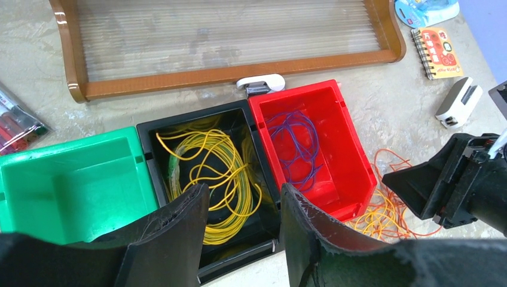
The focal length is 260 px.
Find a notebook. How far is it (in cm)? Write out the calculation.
Location: (435, 48)
Edge pixels: (428, 27), (446, 77)
Apparent size = √((446 − 428)² + (77 − 27)²) = 53 px
Real size ≈ 10.3 cm
Distance from the camera = focal length × real size ÷ apparent size = 260 × 10.3 ÷ 53 = 50.5 cm
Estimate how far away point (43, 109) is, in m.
0.309
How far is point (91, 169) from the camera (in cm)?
30.4
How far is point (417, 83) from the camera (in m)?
0.463
